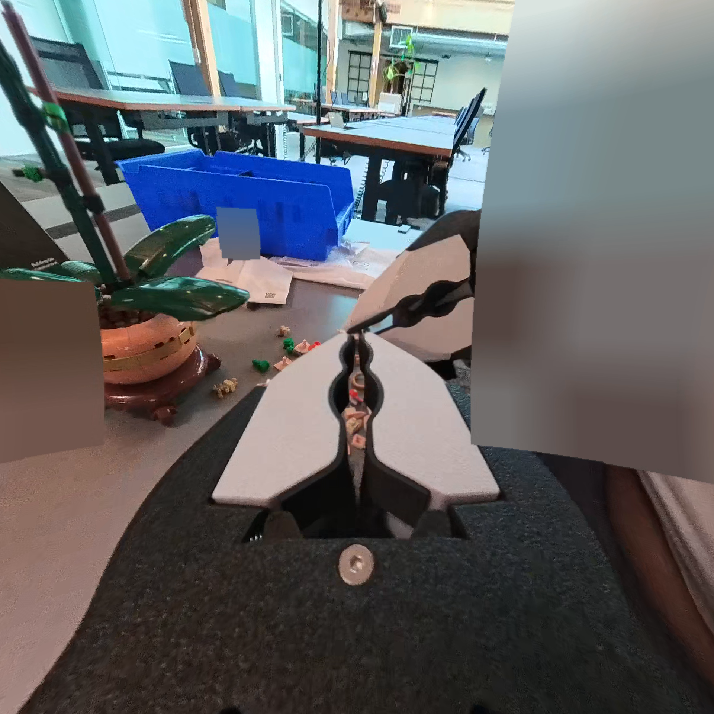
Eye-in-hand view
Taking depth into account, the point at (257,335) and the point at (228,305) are 16.1 cm apart.
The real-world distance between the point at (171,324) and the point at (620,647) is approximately 22.7 cm.
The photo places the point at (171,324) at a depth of 19.4 cm.
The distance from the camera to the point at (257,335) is 30.7 cm.
